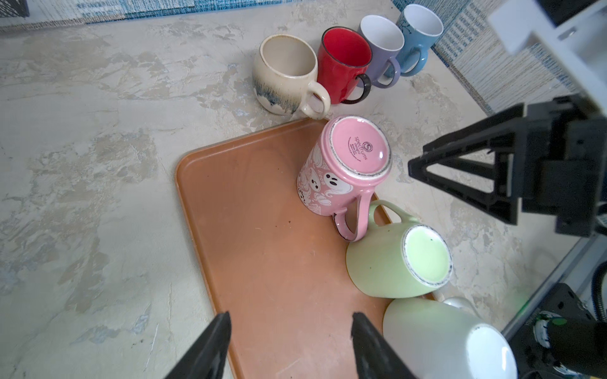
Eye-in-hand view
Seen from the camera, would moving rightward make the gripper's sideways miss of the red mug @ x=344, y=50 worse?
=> no
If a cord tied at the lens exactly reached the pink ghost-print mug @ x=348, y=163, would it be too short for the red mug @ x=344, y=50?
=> yes
